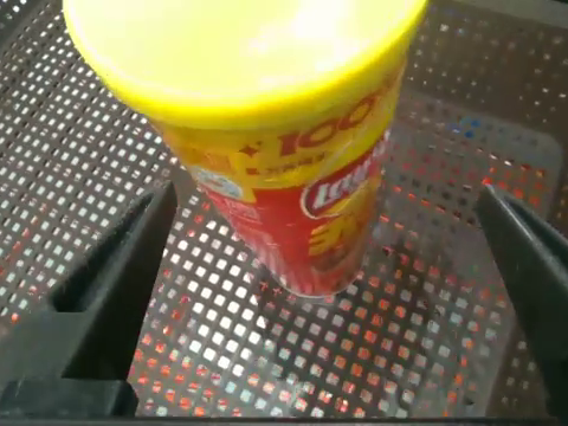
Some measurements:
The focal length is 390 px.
Camera-to-spot at pixel (231, 109) range?
0.075 m
Let me know the depth of the spot at pixel (565, 59).
0.231 m
Who is nearer to the camera, the spot at pixel (466, 286) or the spot at pixel (262, 208)?
the spot at pixel (262, 208)
How far do you reckon the spot at pixel (231, 109) is from the spot at pixel (451, 135)?
0.248 m
